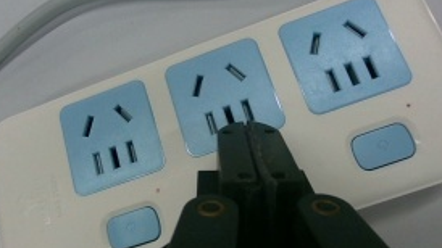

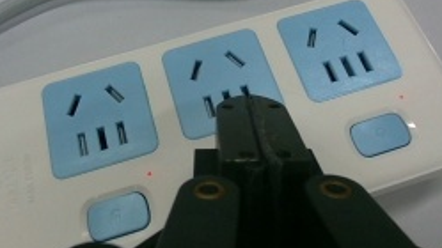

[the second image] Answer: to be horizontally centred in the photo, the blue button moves right.
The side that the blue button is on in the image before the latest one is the right.
